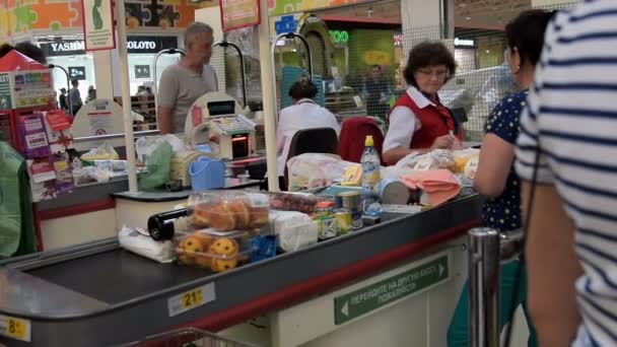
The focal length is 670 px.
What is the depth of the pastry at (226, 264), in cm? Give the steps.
Opposite edges: (210, 265), (238, 264)
True size ≈ 8.3 cm
Size in pixels = √((238 − 210)² + (265 − 264)²) = 28 px
Distance = focal length × true size ÷ size in pixels = 670 × 8.3 ÷ 28 = 198.6 cm
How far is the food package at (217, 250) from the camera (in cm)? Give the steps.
Opposite edges: (175, 247), (248, 253)
True size ≈ 22.6 cm
Size in pixels = √((248 − 175)² + (253 − 247)²) = 73 px
Distance = focal length × true size ÷ size in pixels = 670 × 22.6 ÷ 73 = 207.4 cm
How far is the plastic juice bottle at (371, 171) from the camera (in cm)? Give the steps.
Opposite edges: (369, 134), (374, 218)
True size ≈ 35.0 cm
Size in pixels = √((374 − 369)² + (218 − 134)²) = 84 px
Distance = focal length × true size ÷ size in pixels = 670 × 35.0 ÷ 84 = 279.2 cm
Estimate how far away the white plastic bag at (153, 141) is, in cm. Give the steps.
Opposite edges: (136, 152), (183, 138)
True size ≈ 30.2 cm
Size in pixels = √((183 − 136)² + (152 − 138)²) = 49 px
Distance = focal length × true size ÷ size in pixels = 670 × 30.2 ÷ 49 = 412.9 cm
